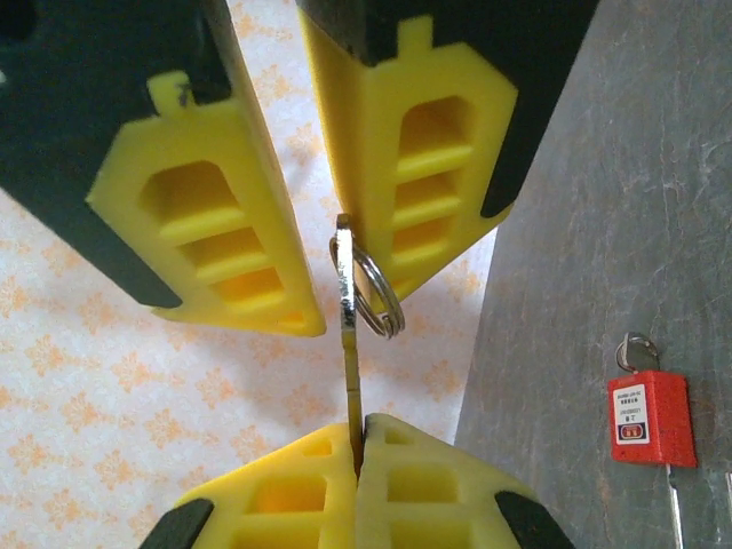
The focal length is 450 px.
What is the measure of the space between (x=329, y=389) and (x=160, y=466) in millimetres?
267

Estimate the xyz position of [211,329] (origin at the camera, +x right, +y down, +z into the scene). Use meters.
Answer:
(-0.209, 0.076, 0.629)

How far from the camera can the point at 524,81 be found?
0.166 ft

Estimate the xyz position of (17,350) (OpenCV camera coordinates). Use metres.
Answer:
(-0.483, 0.106, 0.627)

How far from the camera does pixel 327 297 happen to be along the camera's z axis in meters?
0.628

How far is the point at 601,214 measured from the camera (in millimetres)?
352

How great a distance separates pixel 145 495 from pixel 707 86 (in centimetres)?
76.4

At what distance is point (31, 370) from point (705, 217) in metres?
0.775

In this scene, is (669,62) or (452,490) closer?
(452,490)

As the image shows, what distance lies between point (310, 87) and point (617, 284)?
1.559ft

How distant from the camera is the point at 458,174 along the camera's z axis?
0.064 metres

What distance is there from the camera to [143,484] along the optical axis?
2.092 feet

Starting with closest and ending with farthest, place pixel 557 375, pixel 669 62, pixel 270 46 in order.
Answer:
pixel 669 62 < pixel 557 375 < pixel 270 46

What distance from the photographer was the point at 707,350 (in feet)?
0.737

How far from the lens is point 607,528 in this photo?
0.896 feet

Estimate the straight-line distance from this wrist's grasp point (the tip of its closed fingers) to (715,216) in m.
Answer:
0.244

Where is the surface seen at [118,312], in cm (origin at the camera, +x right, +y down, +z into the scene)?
(-34.1, 5.2, 62.9)

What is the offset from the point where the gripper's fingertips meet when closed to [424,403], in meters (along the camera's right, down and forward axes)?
(0.089, 0.144, 0.537)

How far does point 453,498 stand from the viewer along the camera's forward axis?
0.224 feet

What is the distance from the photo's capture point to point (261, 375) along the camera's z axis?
2.075ft

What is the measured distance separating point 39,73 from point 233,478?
0.058 m

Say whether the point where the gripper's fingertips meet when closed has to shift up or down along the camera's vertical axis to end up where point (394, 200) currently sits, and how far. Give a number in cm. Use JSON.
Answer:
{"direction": "up", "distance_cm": 4.6}

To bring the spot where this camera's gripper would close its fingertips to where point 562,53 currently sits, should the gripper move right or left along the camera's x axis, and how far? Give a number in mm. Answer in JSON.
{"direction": "right", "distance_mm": 21}

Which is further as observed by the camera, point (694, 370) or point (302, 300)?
point (694, 370)

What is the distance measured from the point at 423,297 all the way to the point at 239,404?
0.982 ft

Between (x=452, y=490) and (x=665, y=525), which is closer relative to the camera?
(x=452, y=490)

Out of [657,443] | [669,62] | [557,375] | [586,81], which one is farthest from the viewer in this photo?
[586,81]
